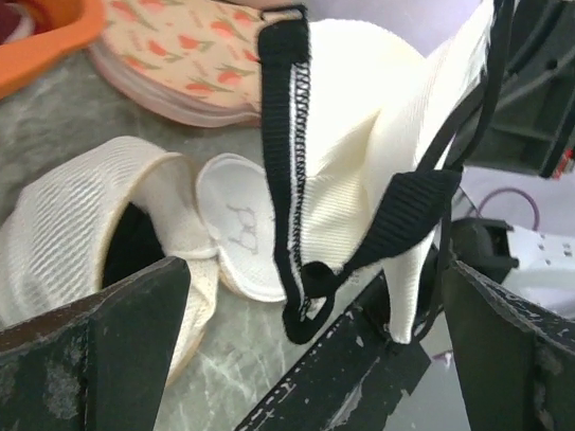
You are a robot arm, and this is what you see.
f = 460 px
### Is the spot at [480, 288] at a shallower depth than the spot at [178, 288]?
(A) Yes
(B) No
A

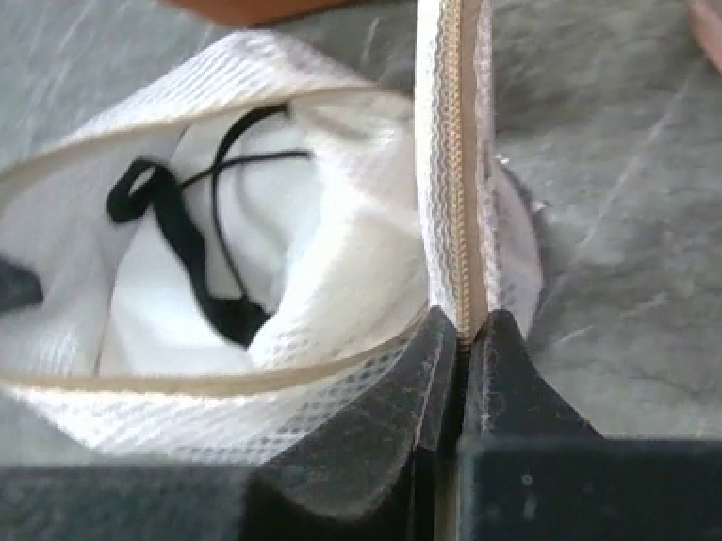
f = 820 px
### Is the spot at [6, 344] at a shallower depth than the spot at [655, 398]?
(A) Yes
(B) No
B

